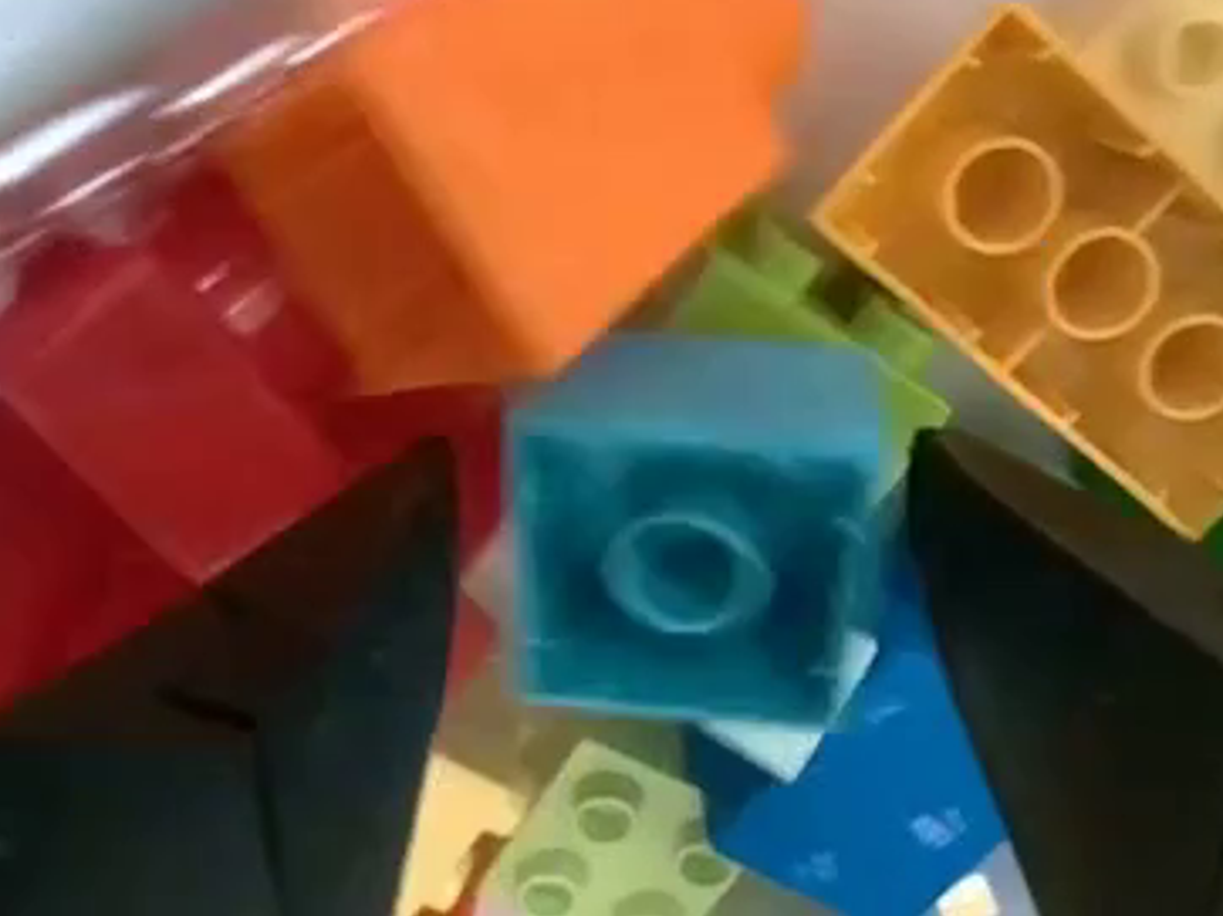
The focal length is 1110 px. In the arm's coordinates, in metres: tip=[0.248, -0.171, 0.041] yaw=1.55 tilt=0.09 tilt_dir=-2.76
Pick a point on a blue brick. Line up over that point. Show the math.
Blue brick: at (694, 566)
Spot straight below the gripper: (711, 498)
Gap right in the image ≈ -0.002 m
Gap up in the image ≈ -0.003 m
Image right, in the arm's axes = (cos(yaw), sin(yaw)) = (cos(1.55), sin(1.55)) = (0.021, 1.000)
Image up, in the arm's axes = (-sin(yaw), cos(yaw)) = (-1.000, 0.021)
Move = gap right * image right + gap up * image up = -0.002 * (0.021, 1.000) + (-0.003) * (-1.000, 0.021) = (0.003, -0.002) m
New position = tip + move = (0.248, -0.171) + (0.003, -0.002) = (0.251, -0.173) m
Distance to move = sqrt(0.003^2 + (-0.002)^2) = 0.004 m
Lined up before the move (within 0.02 m)? 0.004 < 0.02, so yes
